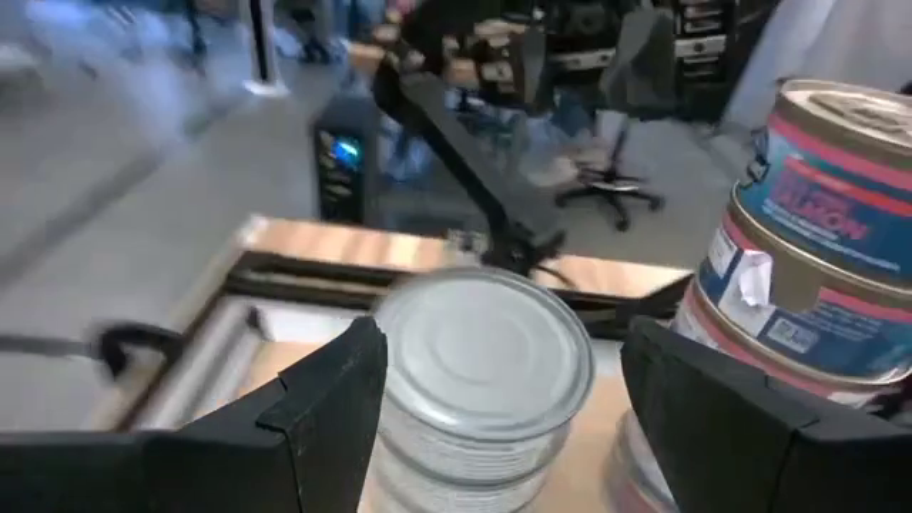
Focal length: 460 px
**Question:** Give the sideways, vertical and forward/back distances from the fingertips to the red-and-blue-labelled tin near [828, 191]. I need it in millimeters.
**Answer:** 107 to the right / 27 up / 48 forward

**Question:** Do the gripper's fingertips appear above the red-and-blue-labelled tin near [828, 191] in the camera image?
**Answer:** no

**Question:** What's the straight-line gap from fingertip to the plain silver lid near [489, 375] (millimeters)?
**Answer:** 71

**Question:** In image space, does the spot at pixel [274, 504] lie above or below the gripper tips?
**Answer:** below

